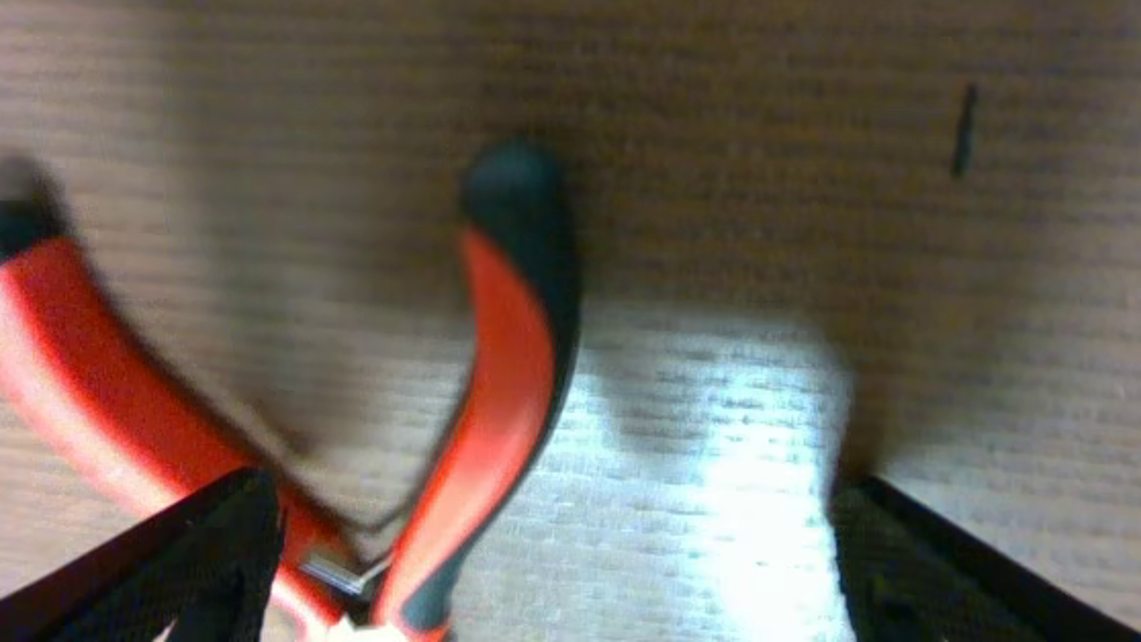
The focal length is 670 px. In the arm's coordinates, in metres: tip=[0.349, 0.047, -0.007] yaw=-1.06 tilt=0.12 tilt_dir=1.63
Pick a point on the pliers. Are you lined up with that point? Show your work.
Pliers: pixel (90, 387)
Where the gripper would land: (560, 478)
Error right in the picture ≈ -0.065 m
Error up in the picture ≈ 0.017 m
Picture right, in the arm's axes = (cos(yaw), sin(yaw)) = (cos(-1.06), sin(-1.06)) = (0.489, -0.872)
Picture up, in the arm's axes = (-sin(yaw), cos(yaw)) = (0.872, 0.489)
Move = error right × picture right + error up × picture up = -0.065 × (0.489, -0.872) + 0.017 × (0.872, 0.489) = (-0.017, 0.065) m
Goal = tip + move = (0.349, 0.047) + (-0.017, 0.065) = (0.332, 0.112) m
Distance to move = √((-0.017)² + 0.065²) = 0.067 m
Lined up (within 0.02 m)? 0.067 ≥ 0.02, so no
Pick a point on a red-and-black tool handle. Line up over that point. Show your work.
Red-and-black tool handle: pixel (522, 262)
Where the gripper would land: (560, 478)
Error right in the picture ≈ -0.003 m
Error up in the picture ≈ 0.041 m
Picture right, in the arm's axes = (cos(yaw), sin(yaw)) = (cos(-1.06), sin(-1.06)) = (0.489, -0.872)
Picture up, in the arm's axes = (-sin(yaw), cos(yaw)) = (0.872, 0.489)
Move = error right × picture right + error up × picture up = -0.003 × (0.489, -0.872) + 0.041 × (0.872, 0.489) = (0.034, 0.023) m
Goal = tip + move = (0.349, 0.047) + (0.034, 0.023) = (0.383, 0.070) m
Distance to move = √(0.034² + 0.023²) = 0.041 m
Lined up before moving (within 0.02 m)? 0.041 ≥ 0.02, so no
